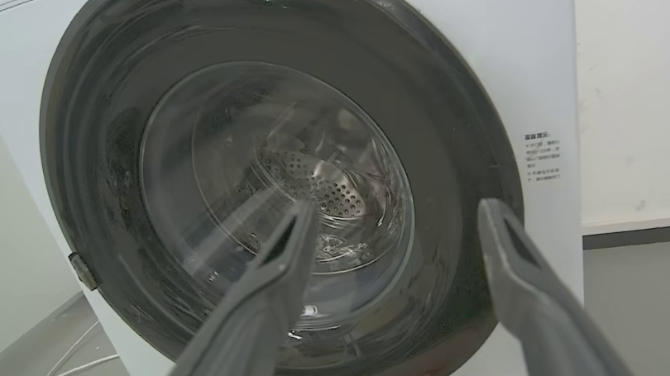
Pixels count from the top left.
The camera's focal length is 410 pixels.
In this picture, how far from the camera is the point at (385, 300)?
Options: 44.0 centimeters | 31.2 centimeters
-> 44.0 centimeters
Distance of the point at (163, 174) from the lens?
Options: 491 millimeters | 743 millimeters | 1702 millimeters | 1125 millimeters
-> 491 millimeters
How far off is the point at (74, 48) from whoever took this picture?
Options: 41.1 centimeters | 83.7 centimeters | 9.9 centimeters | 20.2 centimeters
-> 41.1 centimeters
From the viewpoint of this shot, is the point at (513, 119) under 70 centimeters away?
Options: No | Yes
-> Yes
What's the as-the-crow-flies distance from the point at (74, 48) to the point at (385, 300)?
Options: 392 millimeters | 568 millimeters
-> 392 millimeters
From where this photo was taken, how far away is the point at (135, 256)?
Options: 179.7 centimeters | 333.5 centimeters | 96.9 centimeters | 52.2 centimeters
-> 52.2 centimeters
